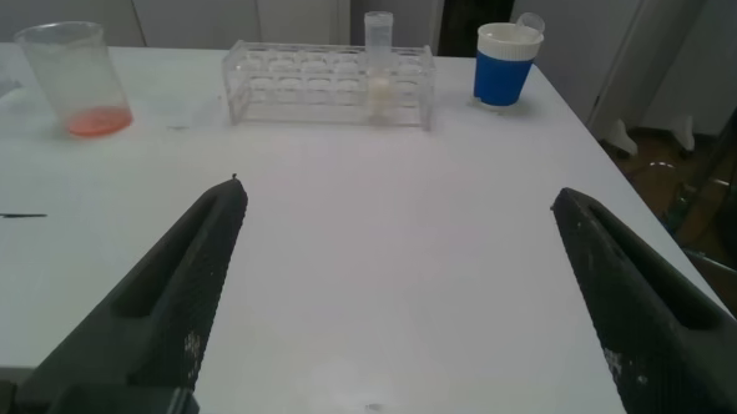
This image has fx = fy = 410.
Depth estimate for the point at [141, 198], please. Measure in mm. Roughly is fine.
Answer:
376
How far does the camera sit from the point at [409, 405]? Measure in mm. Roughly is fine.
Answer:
239
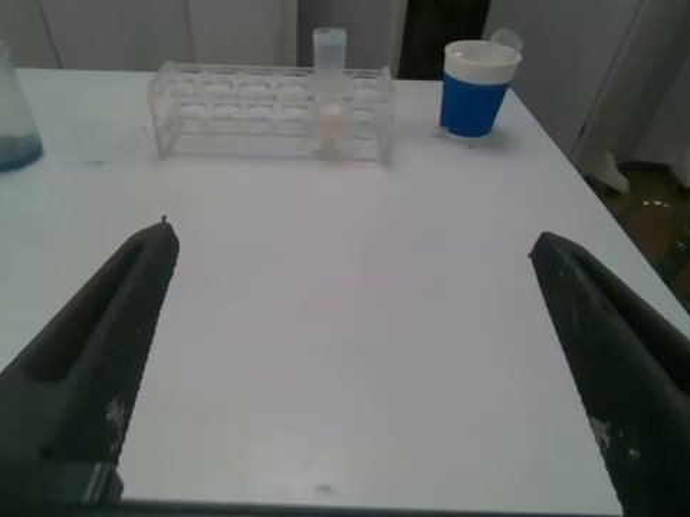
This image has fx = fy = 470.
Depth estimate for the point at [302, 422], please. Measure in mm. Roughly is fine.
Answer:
263
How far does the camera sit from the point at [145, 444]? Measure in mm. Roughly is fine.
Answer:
245
